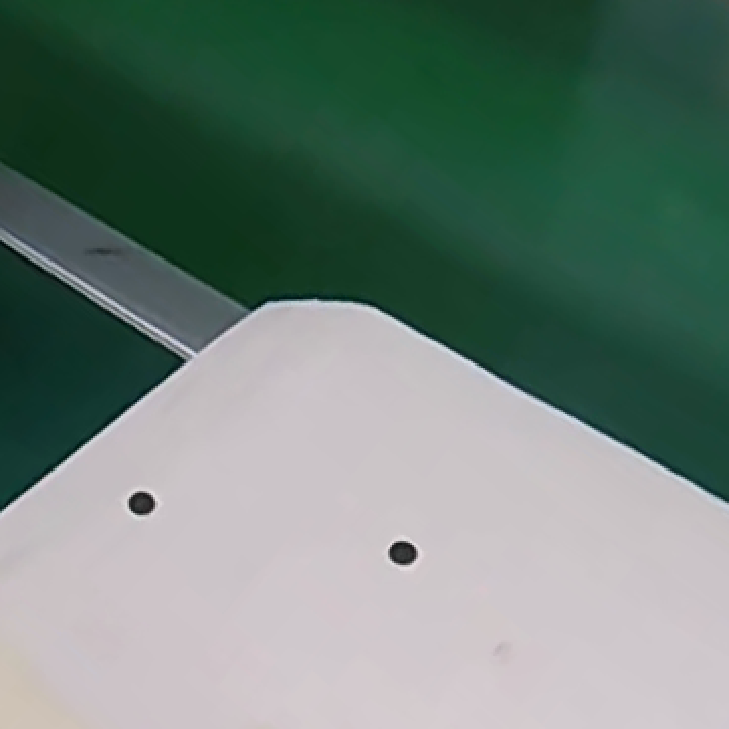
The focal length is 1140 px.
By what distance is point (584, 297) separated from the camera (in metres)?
1.586

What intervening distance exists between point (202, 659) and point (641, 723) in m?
0.148

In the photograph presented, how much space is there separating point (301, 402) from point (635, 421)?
3.760ft

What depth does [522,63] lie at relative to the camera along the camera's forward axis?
1.707 metres

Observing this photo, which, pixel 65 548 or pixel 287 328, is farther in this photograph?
pixel 287 328

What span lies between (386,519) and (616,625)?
0.303 feet

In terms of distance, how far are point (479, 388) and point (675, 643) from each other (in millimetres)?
133

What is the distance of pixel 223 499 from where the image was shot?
43.6 centimetres

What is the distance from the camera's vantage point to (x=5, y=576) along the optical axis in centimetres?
40.2

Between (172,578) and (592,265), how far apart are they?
48.50 inches

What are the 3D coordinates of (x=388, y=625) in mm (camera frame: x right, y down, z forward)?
(9, 94, 401)

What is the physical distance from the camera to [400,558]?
0.420 m

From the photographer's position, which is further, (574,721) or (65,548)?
(65,548)

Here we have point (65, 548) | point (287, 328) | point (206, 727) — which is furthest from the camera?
point (287, 328)

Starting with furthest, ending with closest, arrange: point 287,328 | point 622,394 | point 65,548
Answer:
1. point 622,394
2. point 287,328
3. point 65,548

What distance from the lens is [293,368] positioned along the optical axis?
19.14 inches

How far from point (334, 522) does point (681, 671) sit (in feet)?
0.442

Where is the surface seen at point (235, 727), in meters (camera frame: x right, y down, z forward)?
(-0.043, 0.121, 0.364)

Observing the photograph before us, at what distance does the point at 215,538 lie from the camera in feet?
1.388

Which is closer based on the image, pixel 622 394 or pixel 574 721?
pixel 574 721

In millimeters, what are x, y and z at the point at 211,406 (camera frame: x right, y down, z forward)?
(-64, 19, 471)

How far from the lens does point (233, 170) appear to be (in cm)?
196.7

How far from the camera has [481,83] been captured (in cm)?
174.8
